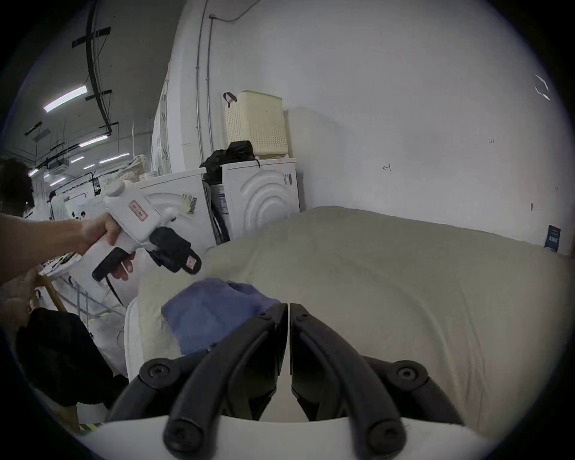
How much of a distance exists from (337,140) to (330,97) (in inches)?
11.99

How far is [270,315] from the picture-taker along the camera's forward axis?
3.55 inches

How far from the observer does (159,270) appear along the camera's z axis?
1.636 ft

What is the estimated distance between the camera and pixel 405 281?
12.75 inches

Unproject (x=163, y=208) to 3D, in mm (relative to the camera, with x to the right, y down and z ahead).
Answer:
(-505, -88, 568)

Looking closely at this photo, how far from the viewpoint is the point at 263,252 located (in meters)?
0.57

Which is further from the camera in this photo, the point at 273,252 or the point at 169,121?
the point at 169,121

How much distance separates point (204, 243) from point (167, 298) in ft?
1.30

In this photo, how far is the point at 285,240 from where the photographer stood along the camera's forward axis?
646 millimetres

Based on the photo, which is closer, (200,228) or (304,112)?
(200,228)

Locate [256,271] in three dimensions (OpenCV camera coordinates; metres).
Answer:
(-0.087, 0.114, 0.460)

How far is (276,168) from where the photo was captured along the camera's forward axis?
38.74 inches

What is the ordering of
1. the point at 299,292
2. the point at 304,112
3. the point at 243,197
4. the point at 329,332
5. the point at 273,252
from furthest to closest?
the point at 304,112
the point at 243,197
the point at 273,252
the point at 299,292
the point at 329,332

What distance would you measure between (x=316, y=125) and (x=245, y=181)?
64.8 centimetres

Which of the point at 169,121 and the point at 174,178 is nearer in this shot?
the point at 174,178

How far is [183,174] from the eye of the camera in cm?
60.9

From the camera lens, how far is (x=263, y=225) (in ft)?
3.21

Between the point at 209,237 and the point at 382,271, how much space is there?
710 millimetres

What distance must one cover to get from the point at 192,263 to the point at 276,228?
20.11 inches

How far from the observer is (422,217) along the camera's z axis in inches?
29.17

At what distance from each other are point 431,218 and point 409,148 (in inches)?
15.28

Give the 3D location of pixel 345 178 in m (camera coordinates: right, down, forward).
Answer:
(0.368, -0.329, 1.018)

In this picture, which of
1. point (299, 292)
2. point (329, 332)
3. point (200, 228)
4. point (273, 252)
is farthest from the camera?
point (200, 228)
